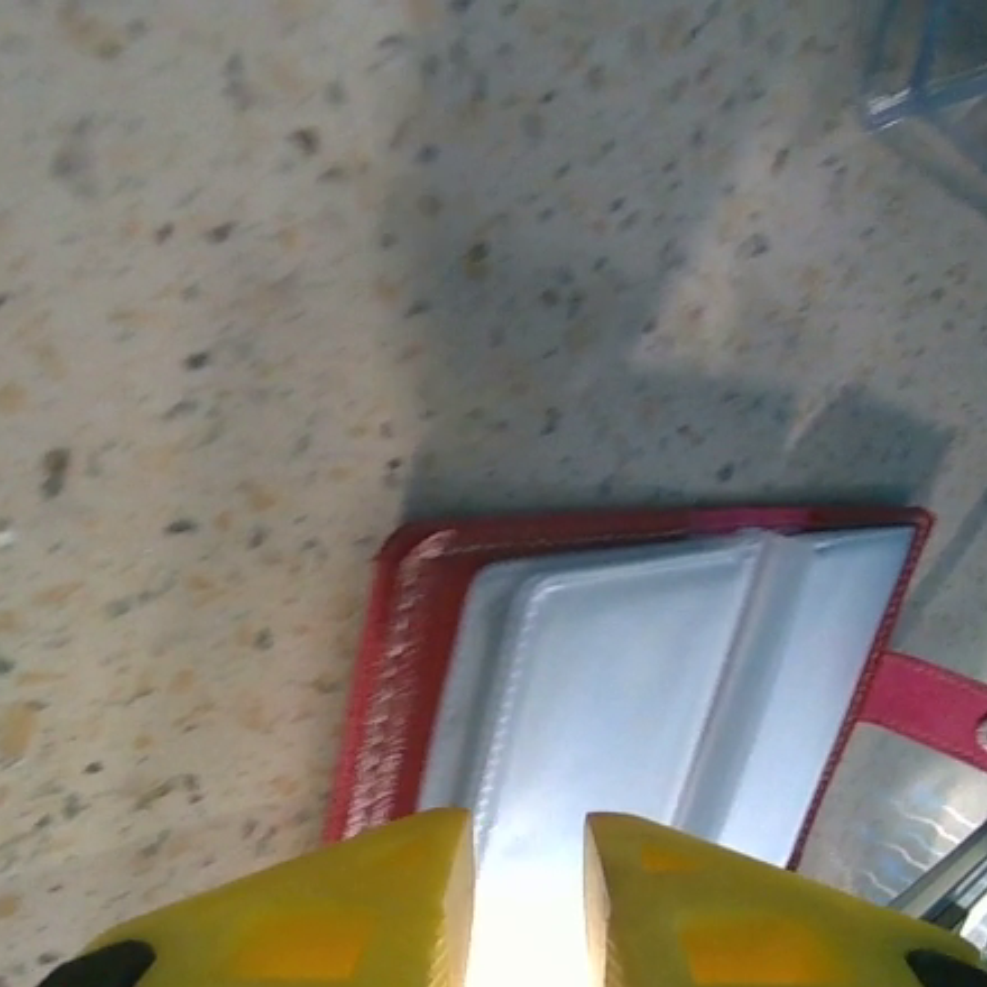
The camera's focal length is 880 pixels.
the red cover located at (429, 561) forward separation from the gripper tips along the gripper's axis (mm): 18
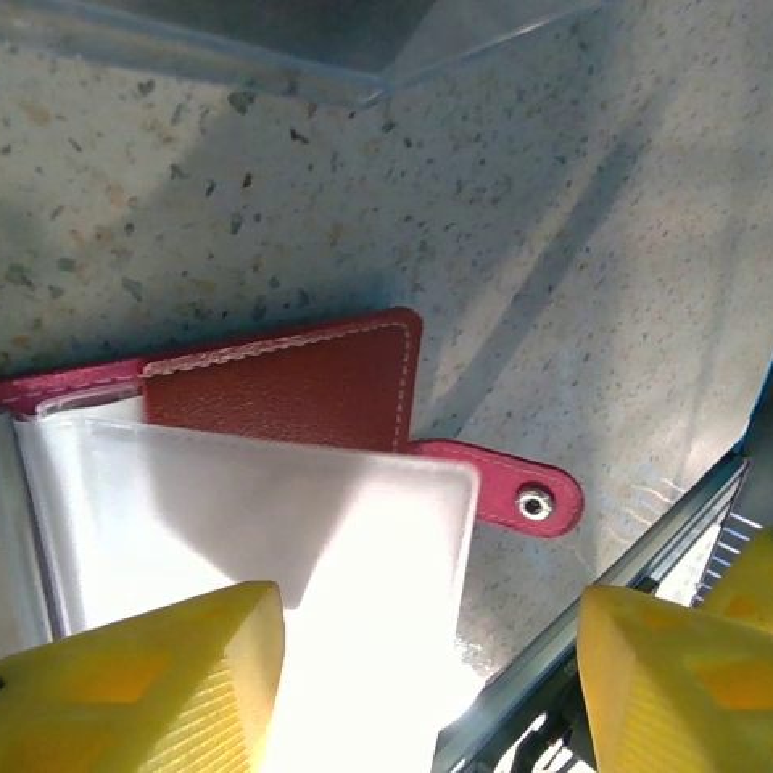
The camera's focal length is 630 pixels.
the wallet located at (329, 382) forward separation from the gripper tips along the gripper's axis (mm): 39
